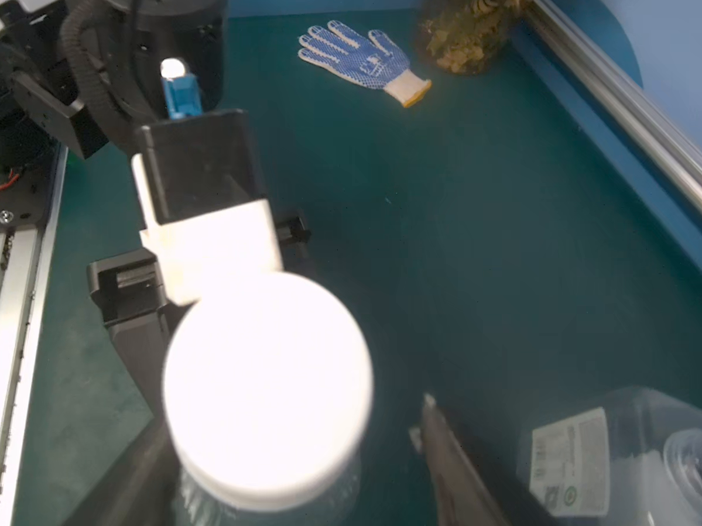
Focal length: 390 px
In this picture, how far from the camera is point (587, 422)? Tell me briefly.
Answer:
Point (587, 422) lies at roughly 30.6cm from the camera.
In this picture, how far from the camera is point (364, 367)? Tell me briefly.
Answer:
Point (364, 367) lies at roughly 7.1cm from the camera.
In this picture, how far from the camera is point (626, 248)? Tell me briefly.
Answer:
Point (626, 248) lies at roughly 53.4cm from the camera.
In this picture, how far from the camera is point (483, 459)? Tell me briefly.
Answer:
Point (483, 459) lies at roughly 8.6cm from the camera.
In this picture, how far from the camera is point (521, 45)? Tell me briefly.
Answer:
Point (521, 45) lies at roughly 70.6cm from the camera.
